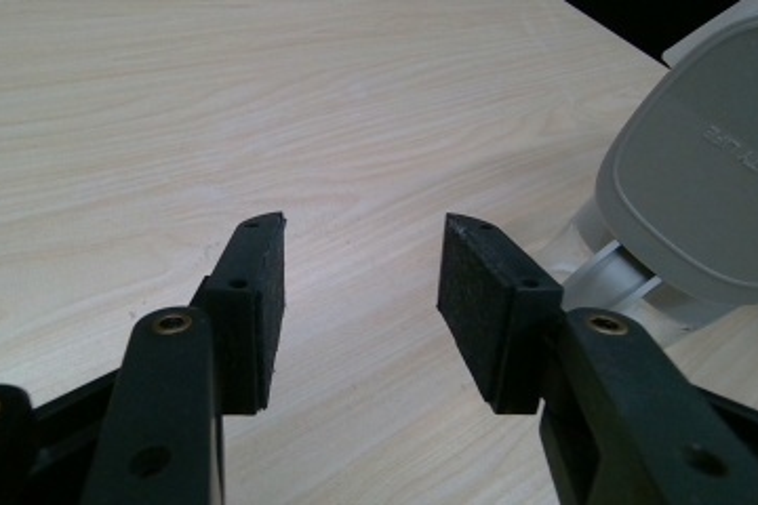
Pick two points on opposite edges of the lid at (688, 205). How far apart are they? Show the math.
Actual size: about 8.0 cm
Edge pixels: (688, 53), (688, 293)
Apparent size = 293 - 53 = 240 px
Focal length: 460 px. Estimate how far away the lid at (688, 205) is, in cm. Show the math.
Depth = focal length * actual size / apparent size = 460 * 8.0 / 240 = 15.3 cm
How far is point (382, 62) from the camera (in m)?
0.410
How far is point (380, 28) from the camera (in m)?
0.450
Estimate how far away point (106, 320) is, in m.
0.211
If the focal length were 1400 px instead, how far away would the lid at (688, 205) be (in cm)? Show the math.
Depth = focal length * actual size / apparent size = 1400 * 8.0 / 240 = 46.7 cm
